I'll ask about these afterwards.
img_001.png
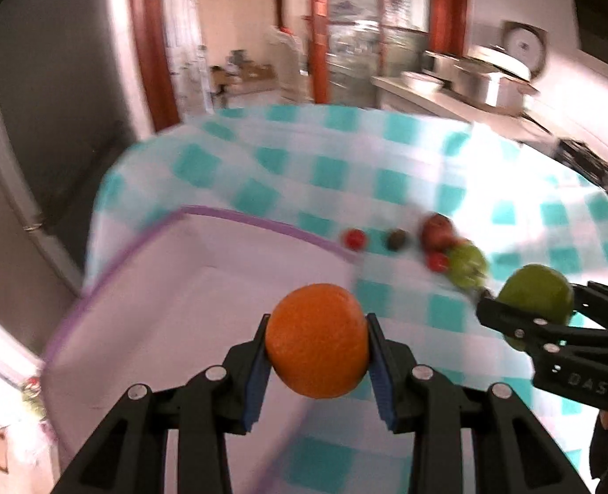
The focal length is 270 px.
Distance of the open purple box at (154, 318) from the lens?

About 324 mm

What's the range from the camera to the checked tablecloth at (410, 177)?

About 433 mm

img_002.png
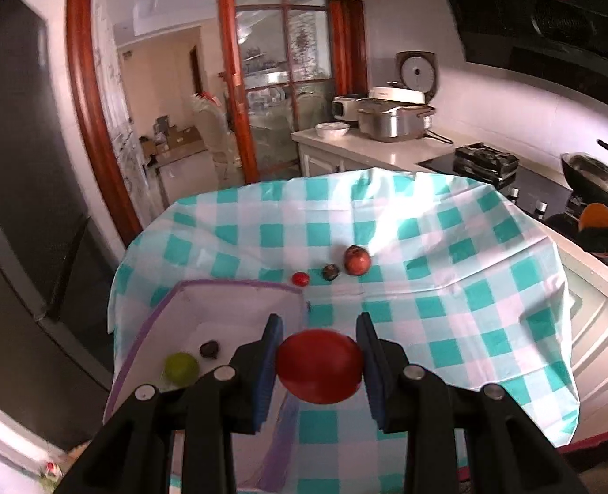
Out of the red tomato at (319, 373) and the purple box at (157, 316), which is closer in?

The red tomato

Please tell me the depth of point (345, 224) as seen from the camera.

About 648 mm

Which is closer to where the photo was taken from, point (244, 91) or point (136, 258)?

Point (136, 258)

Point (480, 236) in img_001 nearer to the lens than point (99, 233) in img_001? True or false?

False

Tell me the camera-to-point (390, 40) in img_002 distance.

About 1135 mm

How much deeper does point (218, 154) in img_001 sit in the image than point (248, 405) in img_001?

About 320 mm

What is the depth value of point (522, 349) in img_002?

About 358 mm

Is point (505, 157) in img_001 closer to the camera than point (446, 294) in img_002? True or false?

True

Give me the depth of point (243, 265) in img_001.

About 355 mm

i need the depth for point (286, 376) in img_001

About 92 mm

